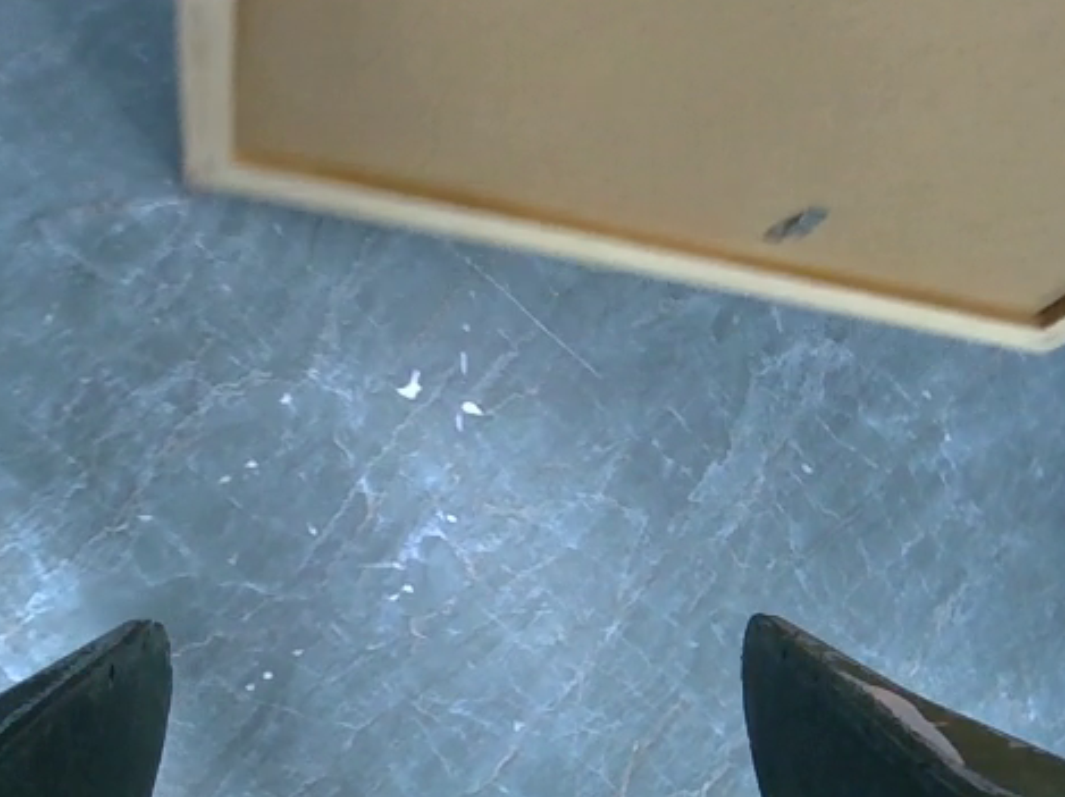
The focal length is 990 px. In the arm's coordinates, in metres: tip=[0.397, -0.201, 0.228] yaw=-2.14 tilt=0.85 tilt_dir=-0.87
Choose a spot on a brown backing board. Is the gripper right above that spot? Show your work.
Brown backing board: pixel (988, 103)
Where the gripper would land: (267, 518)
Error right in the picture ≈ 0.188 m
Error up in the picture ≈ 0.122 m
Picture right, in the arm's axes = (cos(yaw), sin(yaw)) = (cos(-2.14), sin(-2.14)) = (-0.539, -0.842)
Picture up, in the arm's axes = (-sin(yaw), cos(yaw)) = (0.842, -0.539)
Move = error right · picture right + error up · picture up = 0.188 · (-0.539, -0.842) + 0.122 · (0.842, -0.539) = (0.001, -0.224) m
New position = tip + move = (0.397, -0.201) + (0.001, -0.224) = (0.398, -0.425) m
Distance to move = √(0.001² + (-0.224)²) = 0.224 m
Lined up (within 0.02 m)? 0.224 ≥ 0.02, so no
